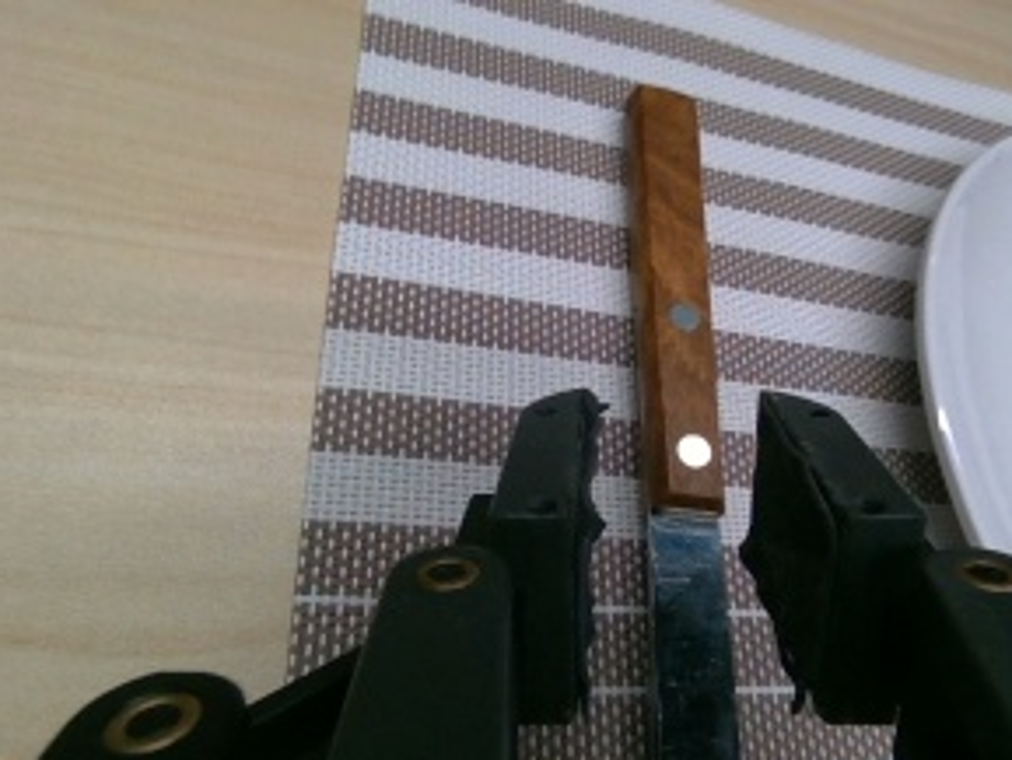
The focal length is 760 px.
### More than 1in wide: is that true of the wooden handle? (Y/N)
N

